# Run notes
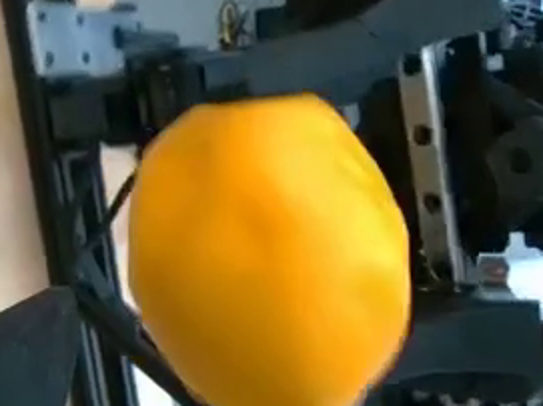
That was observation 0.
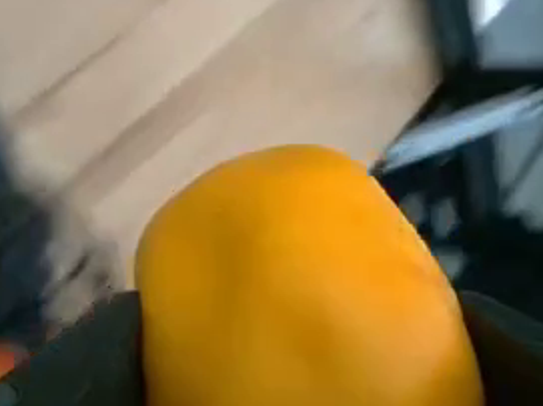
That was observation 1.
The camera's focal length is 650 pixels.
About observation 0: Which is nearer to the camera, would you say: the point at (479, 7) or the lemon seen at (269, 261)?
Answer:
The lemon seen at (269, 261)
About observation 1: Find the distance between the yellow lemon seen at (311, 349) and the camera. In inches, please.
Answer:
3.3 inches
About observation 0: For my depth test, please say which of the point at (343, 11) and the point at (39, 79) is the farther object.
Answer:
The point at (39, 79)
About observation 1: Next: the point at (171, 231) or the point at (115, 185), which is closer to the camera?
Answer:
The point at (171, 231)
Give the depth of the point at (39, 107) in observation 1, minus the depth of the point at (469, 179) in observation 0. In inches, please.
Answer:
5.7 inches
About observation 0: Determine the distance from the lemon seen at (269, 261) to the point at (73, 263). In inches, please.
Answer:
16.2 inches
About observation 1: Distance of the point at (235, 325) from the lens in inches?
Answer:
3.5 inches
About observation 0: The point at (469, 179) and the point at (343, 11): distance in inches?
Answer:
2.4 inches
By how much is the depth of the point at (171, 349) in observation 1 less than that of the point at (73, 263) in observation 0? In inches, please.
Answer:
15.6 inches
